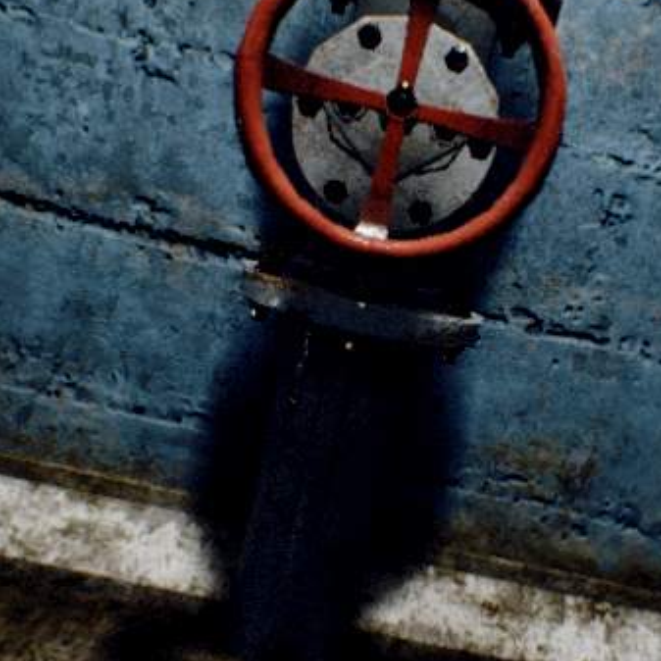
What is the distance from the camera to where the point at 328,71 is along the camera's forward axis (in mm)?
794

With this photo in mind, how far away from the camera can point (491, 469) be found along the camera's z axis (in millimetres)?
1132

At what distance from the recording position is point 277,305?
2.86 feet

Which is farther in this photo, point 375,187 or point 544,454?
point 544,454

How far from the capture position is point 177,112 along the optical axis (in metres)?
1.09

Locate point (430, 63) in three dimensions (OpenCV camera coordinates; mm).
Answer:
(119, -308, 710)

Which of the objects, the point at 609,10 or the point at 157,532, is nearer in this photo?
the point at 609,10

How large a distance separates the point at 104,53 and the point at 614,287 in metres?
0.96

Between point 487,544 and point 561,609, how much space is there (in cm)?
18

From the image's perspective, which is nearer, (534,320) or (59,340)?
(534,320)

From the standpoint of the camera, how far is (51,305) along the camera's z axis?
1.16m

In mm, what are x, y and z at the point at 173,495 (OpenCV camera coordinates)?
(-274, 296, 1176)

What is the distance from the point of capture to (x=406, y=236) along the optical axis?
899 mm

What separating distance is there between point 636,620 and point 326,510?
648 millimetres

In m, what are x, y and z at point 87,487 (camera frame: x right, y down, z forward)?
(-0.43, 0.28, 1.19)

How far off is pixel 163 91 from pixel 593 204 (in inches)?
29.8

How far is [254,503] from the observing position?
104 cm

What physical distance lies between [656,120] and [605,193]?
0.15 m

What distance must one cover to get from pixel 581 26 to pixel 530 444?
730 mm

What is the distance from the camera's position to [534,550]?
1.15m

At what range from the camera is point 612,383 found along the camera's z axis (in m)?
1.09

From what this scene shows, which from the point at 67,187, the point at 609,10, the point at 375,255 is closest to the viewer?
the point at 375,255

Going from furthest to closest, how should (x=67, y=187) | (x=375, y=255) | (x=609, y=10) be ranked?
(x=67, y=187)
(x=609, y=10)
(x=375, y=255)
